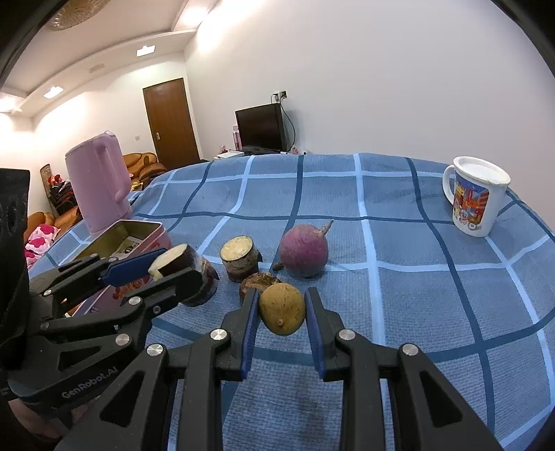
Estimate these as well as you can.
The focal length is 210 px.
Operator: Is the separation between pixel (180, 142) and the camera under 600cm?
(A) Yes
(B) No
Robot: A
Operator: Range to pixel (348, 340)?
(A) 4.6cm
(B) 7.3cm
(C) 2.8cm
Robot: B
Operator: Tell me the distance between the camera and pixel (447, 148).
(A) 168.2cm
(B) 77.7cm
(C) 35.9cm
Robot: B
